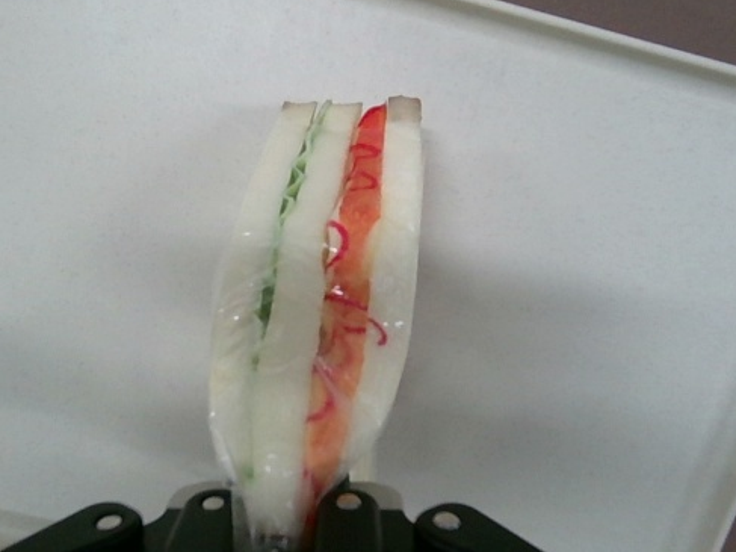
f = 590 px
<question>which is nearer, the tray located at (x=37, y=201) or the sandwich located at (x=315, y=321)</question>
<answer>sandwich</answer>
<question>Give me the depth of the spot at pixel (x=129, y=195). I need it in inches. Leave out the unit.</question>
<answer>8.8</answer>
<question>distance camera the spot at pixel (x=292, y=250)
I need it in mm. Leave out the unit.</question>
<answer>152</answer>
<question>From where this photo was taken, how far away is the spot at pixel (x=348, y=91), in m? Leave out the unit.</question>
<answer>0.218</answer>
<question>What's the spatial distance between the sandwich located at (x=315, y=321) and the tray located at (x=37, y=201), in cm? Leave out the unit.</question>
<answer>14.6</answer>
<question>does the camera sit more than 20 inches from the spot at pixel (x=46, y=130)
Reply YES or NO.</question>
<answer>NO</answer>
